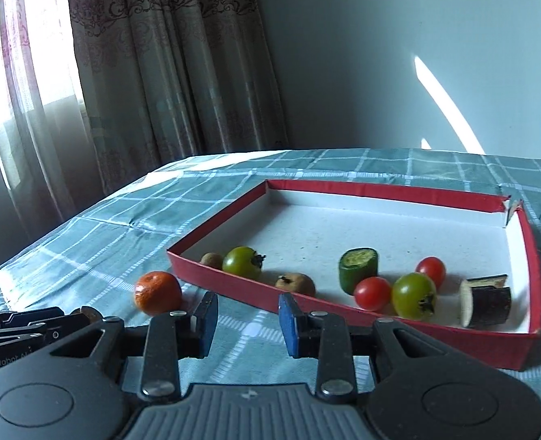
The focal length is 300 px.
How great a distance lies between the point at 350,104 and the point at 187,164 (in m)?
0.73

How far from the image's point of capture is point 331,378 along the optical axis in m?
0.06

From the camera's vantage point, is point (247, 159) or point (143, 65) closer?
point (247, 159)

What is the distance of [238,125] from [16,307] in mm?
1100

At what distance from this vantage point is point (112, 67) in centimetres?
82.6

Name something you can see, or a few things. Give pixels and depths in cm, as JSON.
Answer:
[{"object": "mandarin", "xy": [157, 293], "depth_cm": 23.5}, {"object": "red box", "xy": [360, 317], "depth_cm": 17.5}]

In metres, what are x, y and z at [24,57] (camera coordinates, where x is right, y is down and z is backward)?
(-0.735, -0.506, -0.594)

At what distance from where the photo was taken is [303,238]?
0.32 metres

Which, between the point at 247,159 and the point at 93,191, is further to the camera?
the point at 93,191

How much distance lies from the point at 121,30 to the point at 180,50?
238 millimetres

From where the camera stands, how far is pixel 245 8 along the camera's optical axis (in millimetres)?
1126

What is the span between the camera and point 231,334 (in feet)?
0.72

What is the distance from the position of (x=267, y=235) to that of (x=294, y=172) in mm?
197

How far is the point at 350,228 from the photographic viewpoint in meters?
0.32

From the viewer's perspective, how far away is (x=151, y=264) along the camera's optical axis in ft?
1.07

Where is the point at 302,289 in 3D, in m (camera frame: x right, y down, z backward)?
(0.024, 0.050, -0.219)

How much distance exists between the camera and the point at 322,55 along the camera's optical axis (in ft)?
3.57

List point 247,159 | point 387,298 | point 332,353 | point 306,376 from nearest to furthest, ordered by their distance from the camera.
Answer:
point 332,353 → point 306,376 → point 387,298 → point 247,159
